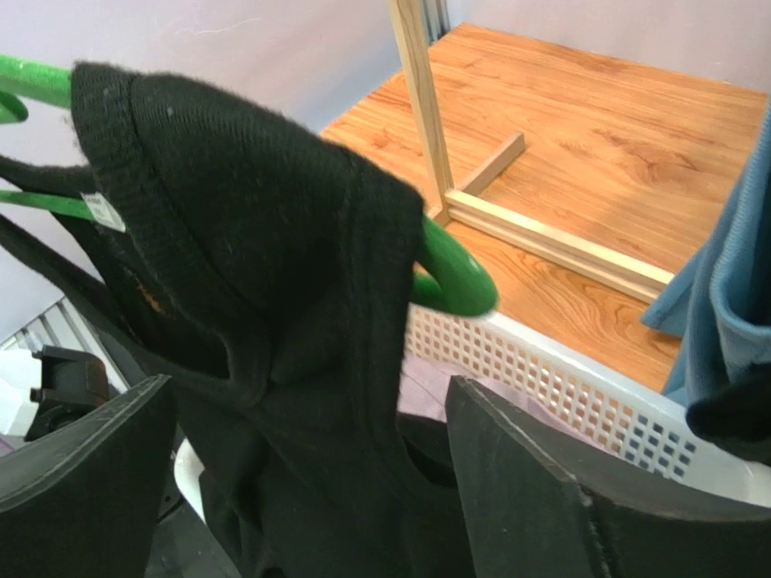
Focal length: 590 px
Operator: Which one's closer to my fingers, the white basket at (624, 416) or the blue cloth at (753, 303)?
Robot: the blue cloth
